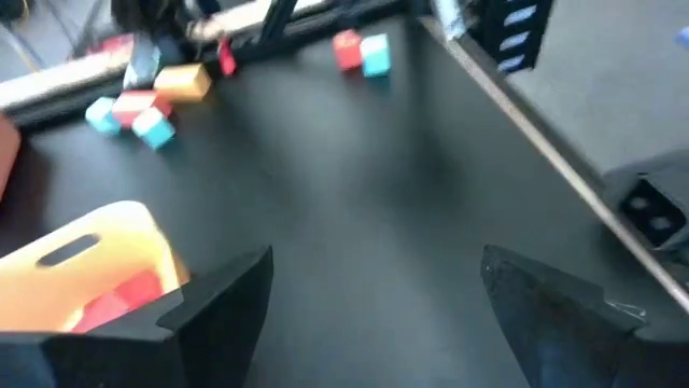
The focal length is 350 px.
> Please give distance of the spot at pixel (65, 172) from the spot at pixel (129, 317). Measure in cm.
50.3 cm
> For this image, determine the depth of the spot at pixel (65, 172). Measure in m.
Estimated at 0.444 m.
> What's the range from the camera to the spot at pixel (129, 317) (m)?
About 0.062 m from the camera.
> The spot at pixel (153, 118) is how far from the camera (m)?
The camera is 0.435 m from the spot at pixel (153, 118).
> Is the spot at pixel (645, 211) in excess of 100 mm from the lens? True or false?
true
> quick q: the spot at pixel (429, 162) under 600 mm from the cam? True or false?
true
